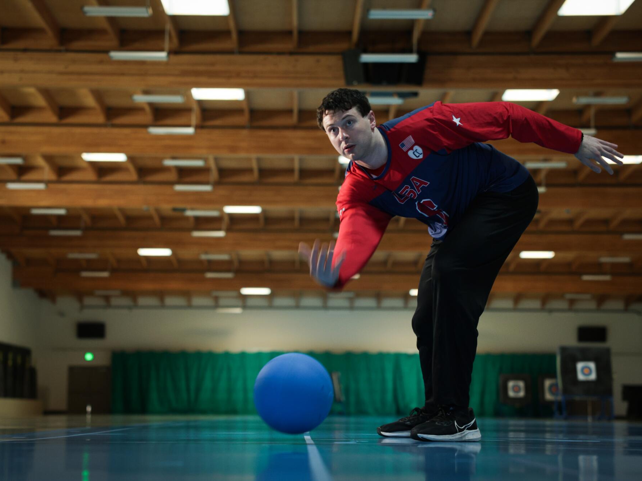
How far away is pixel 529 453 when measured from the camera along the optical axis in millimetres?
2351

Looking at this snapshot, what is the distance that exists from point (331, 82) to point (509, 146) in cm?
393

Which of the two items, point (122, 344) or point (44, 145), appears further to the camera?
point (122, 344)

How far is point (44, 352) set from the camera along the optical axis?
86.1ft

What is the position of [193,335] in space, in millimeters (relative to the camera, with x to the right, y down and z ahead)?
(-4683, 3501, 26705)

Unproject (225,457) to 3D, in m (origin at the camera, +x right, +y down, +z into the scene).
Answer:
(-0.29, 0.66, 2.20)

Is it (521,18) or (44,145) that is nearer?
(521,18)

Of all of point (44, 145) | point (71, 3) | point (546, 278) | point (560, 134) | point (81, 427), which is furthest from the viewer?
point (546, 278)

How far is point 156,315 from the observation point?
2686cm

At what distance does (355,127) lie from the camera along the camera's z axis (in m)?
2.96

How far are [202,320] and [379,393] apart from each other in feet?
23.0

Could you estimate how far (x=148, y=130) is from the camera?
40.2 feet

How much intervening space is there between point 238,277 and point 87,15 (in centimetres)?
1466

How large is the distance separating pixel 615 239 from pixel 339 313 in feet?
34.8

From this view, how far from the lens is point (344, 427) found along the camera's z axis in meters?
5.79

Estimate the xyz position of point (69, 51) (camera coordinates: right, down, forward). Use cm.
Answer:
(-367, -277, 1063)

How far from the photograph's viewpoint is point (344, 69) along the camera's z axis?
1040cm

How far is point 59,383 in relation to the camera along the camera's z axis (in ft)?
85.8

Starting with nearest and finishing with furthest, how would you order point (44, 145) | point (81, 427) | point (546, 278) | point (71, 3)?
point (81, 427) < point (71, 3) < point (44, 145) < point (546, 278)

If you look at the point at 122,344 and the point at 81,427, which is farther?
the point at 122,344

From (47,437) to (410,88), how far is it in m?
8.00

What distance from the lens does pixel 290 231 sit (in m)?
19.8

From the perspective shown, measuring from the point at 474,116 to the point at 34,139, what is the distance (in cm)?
1168
